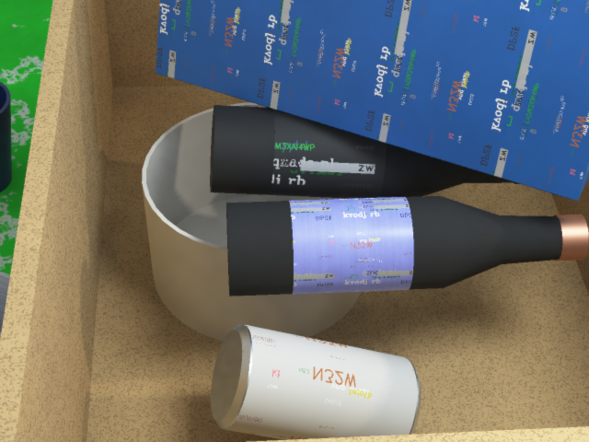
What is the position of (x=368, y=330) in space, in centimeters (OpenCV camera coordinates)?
(5.5, 8.0, 84.6)

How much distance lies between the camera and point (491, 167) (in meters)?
0.72

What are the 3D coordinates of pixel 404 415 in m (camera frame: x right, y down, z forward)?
(0.069, 0.122, 0.720)

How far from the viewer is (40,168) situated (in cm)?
63.7

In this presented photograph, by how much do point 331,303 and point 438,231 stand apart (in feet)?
0.46

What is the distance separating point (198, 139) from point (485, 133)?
262mm

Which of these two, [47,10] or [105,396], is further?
[47,10]

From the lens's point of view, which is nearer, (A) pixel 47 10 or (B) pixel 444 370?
(B) pixel 444 370

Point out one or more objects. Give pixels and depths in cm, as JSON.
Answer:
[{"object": "can", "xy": [310, 388], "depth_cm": 70.0}]

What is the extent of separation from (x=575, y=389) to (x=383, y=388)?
17.0 cm

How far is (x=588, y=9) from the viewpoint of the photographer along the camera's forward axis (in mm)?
656

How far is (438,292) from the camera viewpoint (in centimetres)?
87.7

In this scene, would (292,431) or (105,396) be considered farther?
(105,396)

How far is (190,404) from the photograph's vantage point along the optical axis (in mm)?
790

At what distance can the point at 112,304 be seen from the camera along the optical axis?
33.82 inches

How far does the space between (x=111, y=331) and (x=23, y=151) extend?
0.767 feet

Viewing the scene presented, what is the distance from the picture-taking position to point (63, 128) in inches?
27.50

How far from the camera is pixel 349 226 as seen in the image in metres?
0.71
